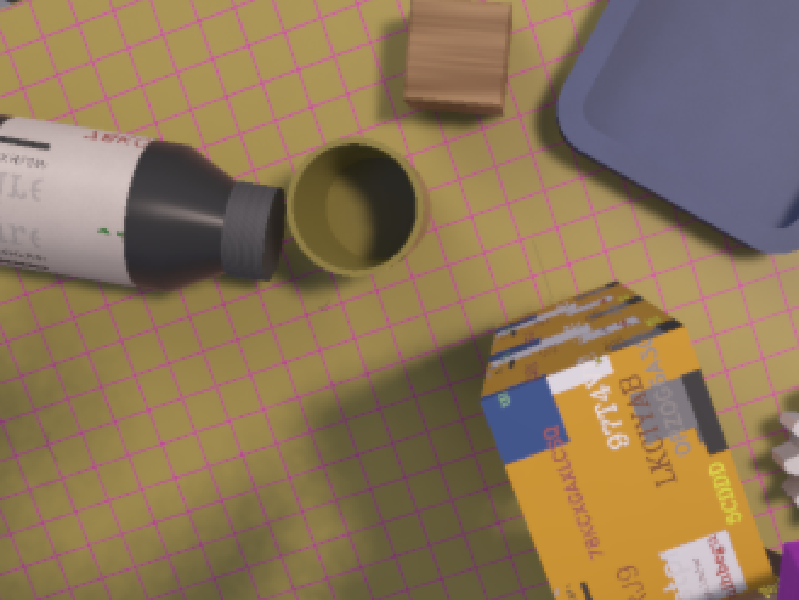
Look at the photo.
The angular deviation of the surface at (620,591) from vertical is 90 degrees.
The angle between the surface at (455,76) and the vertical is 90 degrees.
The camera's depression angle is 83 degrees.
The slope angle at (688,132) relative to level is 0 degrees.
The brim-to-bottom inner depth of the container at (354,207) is 5 cm.
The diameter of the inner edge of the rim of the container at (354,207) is 4 cm.
